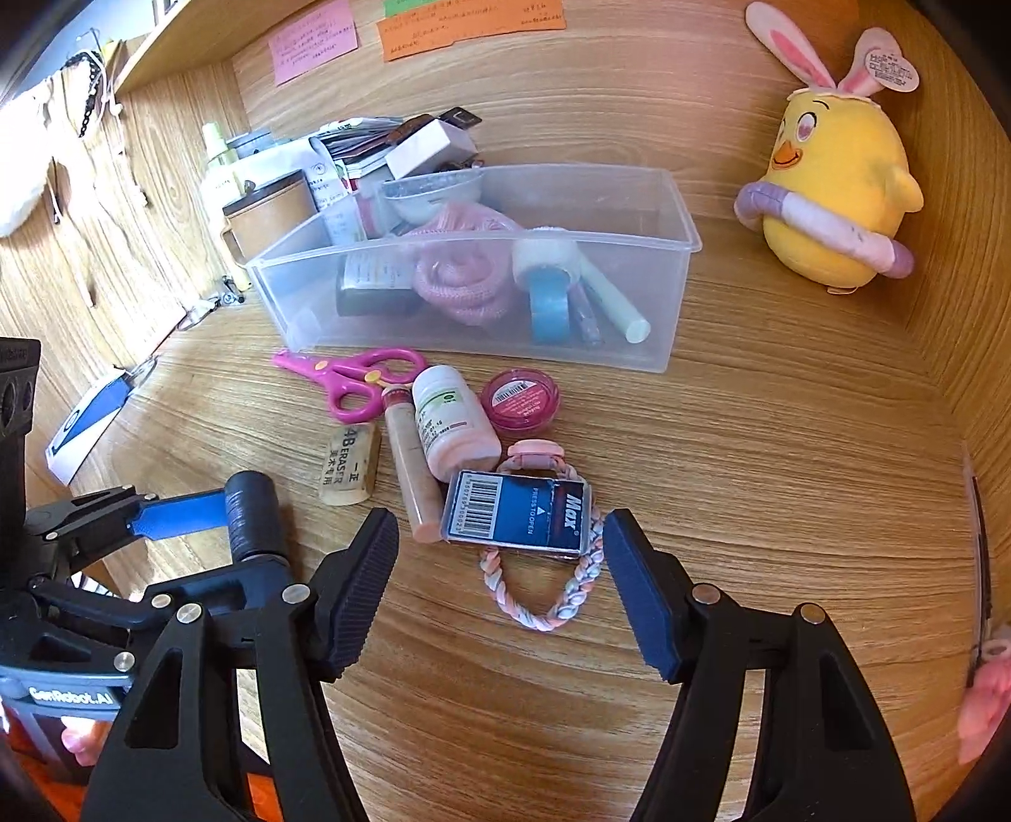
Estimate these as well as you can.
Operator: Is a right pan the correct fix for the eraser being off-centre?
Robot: no
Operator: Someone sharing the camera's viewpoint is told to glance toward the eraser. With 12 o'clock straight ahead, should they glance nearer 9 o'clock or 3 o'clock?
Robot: 9 o'clock
